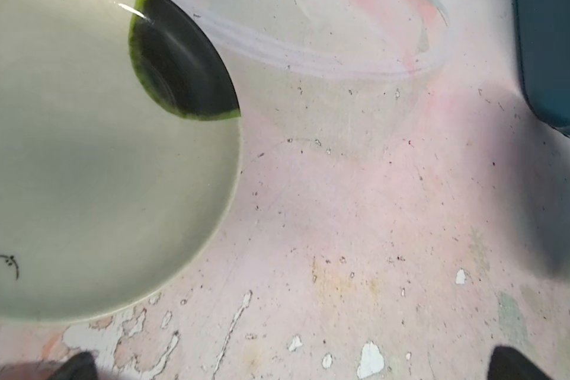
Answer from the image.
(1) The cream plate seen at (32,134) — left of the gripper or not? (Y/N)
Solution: Y.
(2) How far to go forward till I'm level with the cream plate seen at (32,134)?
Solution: 10.1cm.
